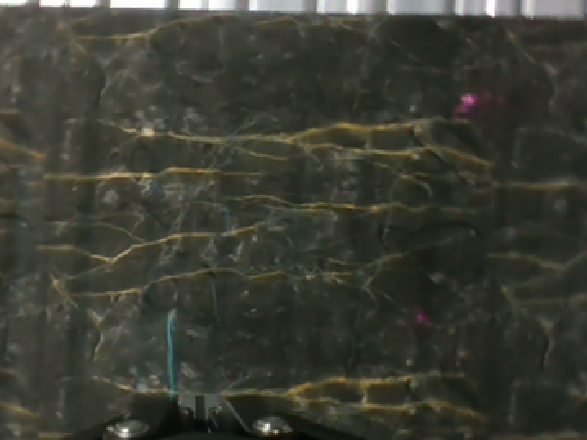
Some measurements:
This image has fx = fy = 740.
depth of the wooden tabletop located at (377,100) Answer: not in frame
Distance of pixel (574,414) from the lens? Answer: about 452 mm
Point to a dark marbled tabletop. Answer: (257,197)
